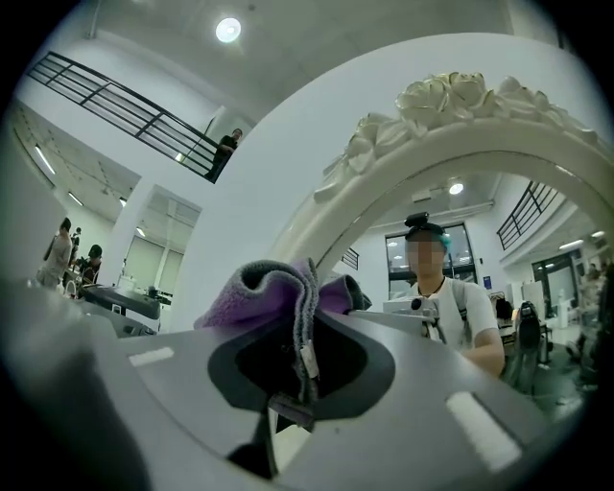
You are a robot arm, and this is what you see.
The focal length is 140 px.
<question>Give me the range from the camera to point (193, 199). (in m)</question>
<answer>1.826</answer>
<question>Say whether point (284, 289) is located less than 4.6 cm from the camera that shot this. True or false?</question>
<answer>false</answer>
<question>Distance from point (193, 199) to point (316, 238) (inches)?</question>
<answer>97.8</answer>
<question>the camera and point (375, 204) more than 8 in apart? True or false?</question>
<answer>false</answer>
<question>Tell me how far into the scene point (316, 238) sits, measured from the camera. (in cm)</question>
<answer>13.4</answer>
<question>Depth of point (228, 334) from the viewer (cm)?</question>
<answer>6.5</answer>
